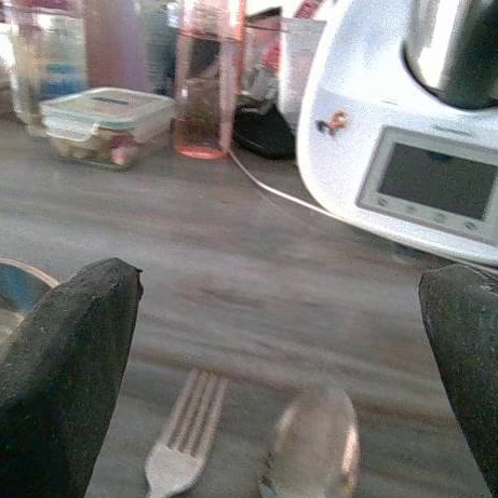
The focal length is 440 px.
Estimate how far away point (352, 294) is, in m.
0.326
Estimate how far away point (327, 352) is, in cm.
26.5
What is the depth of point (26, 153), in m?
0.505
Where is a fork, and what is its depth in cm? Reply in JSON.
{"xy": [177, 443], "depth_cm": 19.8}
